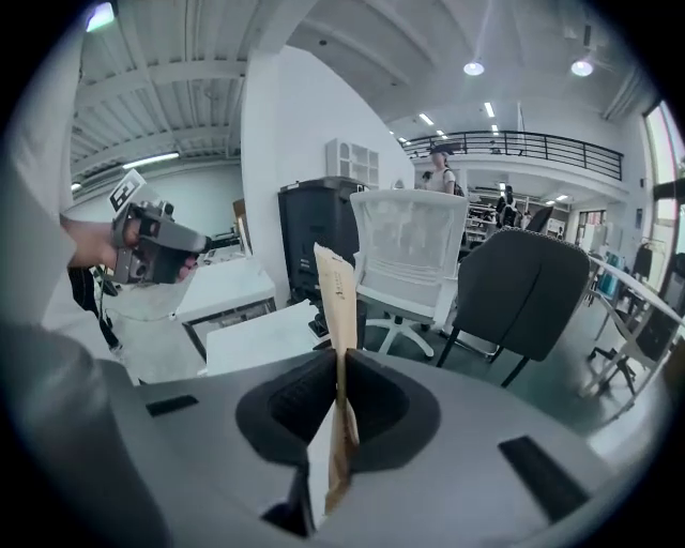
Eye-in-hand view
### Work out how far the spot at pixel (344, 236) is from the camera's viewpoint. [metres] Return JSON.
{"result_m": 1.10}

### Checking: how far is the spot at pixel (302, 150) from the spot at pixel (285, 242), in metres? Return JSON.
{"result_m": 1.54}

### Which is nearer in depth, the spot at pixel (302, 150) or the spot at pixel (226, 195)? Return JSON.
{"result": "spot at pixel (302, 150)"}

